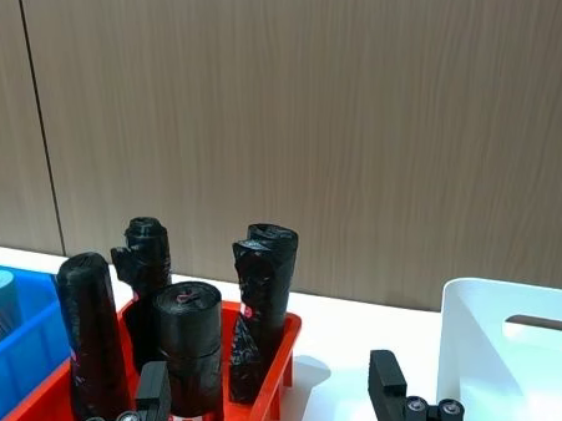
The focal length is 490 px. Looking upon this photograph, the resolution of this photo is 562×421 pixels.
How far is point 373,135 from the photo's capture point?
1.847 feet

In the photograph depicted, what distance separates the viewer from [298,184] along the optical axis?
60.9cm

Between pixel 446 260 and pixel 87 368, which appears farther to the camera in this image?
pixel 446 260

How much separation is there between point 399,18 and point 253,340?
357mm

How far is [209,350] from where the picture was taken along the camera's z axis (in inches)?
12.84

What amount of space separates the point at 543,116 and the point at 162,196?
46.3cm

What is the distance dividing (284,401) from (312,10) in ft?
1.336

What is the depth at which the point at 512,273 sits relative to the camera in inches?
22.62

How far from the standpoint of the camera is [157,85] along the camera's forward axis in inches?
24.16

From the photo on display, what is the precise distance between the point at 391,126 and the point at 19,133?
522 mm

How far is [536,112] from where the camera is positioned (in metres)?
0.509

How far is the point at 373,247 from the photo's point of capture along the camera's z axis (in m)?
0.611

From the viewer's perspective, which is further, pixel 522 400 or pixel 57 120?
pixel 57 120

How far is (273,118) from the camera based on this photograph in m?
0.588

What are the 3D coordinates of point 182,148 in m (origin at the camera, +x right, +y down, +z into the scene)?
(-0.128, -0.080, 0.634)

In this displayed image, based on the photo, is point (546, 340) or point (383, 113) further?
point (383, 113)

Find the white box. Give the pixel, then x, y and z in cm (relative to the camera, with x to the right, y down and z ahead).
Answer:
(560, 417), at (25.0, 18.6, 44.5)

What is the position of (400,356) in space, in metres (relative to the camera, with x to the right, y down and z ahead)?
(0.130, 0.159, 0.536)
